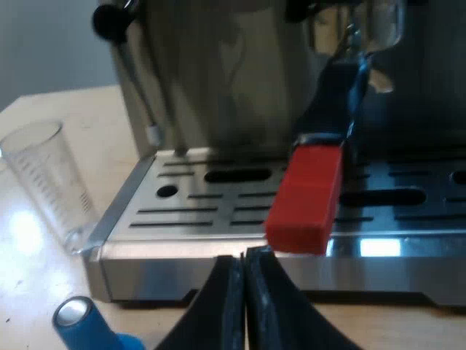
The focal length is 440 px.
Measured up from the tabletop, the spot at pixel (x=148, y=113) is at 4.1 inches.
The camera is 10.2 inches above the tabletop.
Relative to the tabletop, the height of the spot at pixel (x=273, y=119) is 3.2 inches.
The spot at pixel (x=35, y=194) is 2.9 inches above the tabletop.
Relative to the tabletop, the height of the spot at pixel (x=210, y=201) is 2.2 inches.
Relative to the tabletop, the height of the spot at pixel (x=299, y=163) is 6.2 inches.
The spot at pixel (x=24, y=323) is 0.0 inches above the tabletop.
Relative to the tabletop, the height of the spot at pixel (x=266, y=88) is 4.3 inches.
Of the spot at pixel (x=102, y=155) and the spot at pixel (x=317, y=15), the spot at pixel (x=102, y=155) is lower.
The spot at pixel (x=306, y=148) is 6.3 inches above the tabletop.
